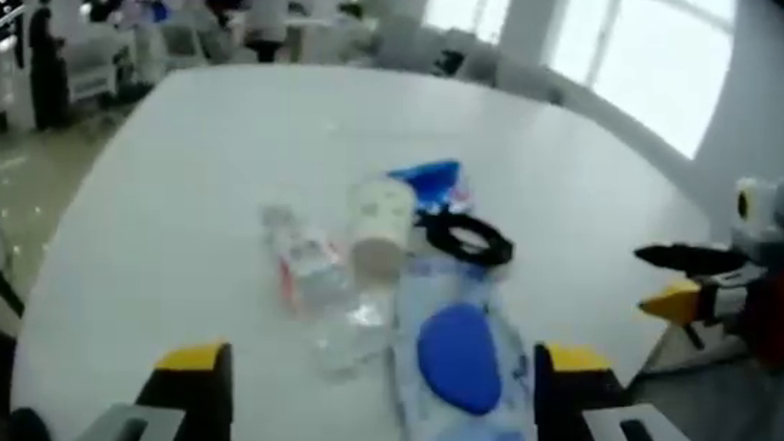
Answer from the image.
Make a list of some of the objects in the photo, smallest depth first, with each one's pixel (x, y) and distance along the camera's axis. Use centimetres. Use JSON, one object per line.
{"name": "blue oval object", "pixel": [456, 347], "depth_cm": 24.4}
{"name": "clear plastic bottle", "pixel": [347, 324], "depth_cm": 25.3}
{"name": "white paper cup", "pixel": [383, 209], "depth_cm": 29.6}
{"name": "black tape roll", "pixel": [439, 227], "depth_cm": 35.8}
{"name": "blue white plastic packet", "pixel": [439, 186], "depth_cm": 41.9}

